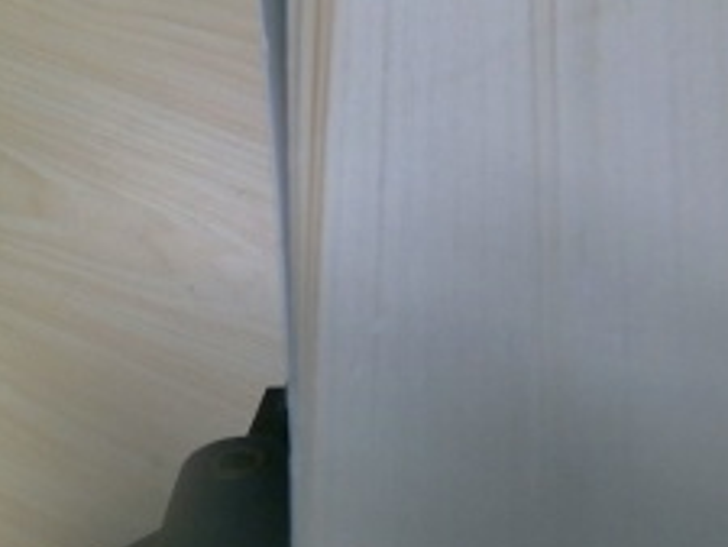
<question>Is the spot at (x=499, y=286) nearer the camera than the spot at (x=186, y=357), or is it the reverse?</question>
<answer>The spot at (x=499, y=286) is closest.</answer>
<question>Is the spot at (x=40, y=108) nearer the camera than the spot at (x=441, y=241), or is it the reverse?</question>
<answer>The spot at (x=441, y=241) is closest.</answer>
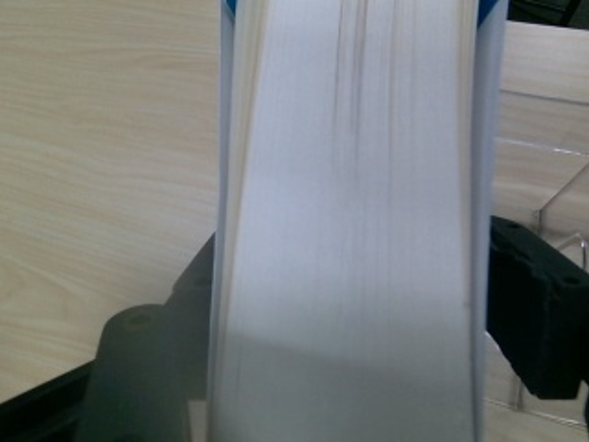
<question>Is the spot at (x=549, y=367) nearer the camera than the spot at (x=120, y=69), or is it the reverse?</question>
<answer>The spot at (x=549, y=367) is closest.</answer>
